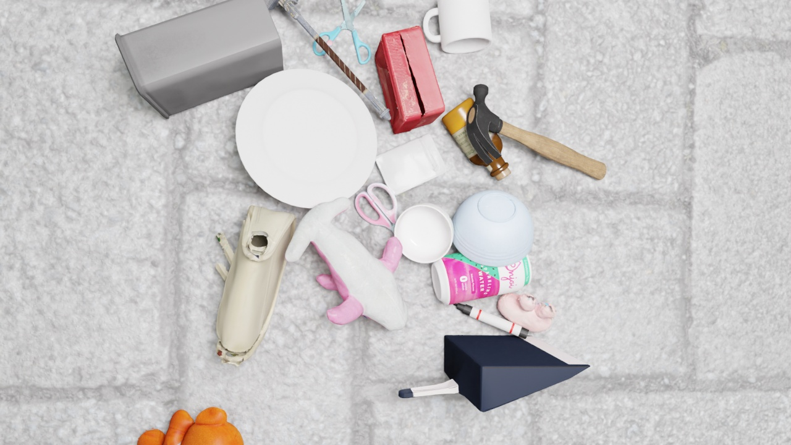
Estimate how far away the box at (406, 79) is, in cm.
98.9
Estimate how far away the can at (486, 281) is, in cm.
102.4
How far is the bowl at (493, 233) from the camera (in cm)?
99.7
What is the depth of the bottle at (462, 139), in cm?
103.8
